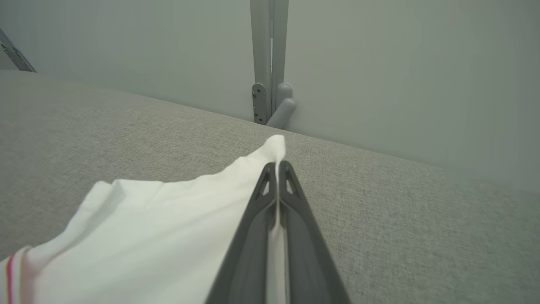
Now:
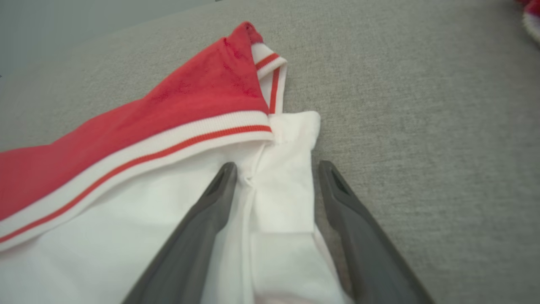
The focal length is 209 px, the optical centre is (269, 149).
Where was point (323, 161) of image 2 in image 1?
moved
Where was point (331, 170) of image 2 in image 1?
on the gripper
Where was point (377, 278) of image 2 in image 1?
on the gripper
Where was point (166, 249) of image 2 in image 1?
on the gripper
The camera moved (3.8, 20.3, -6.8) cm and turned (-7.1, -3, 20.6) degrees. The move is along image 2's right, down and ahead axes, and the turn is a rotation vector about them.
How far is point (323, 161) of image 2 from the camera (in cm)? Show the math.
In image 1: it moved, so can't triangulate
Depth ≈ 9.6 cm
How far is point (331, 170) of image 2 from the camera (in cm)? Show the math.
In image 1: it moves with the camera, so can't triangulate
Depth ≈ 9.2 cm
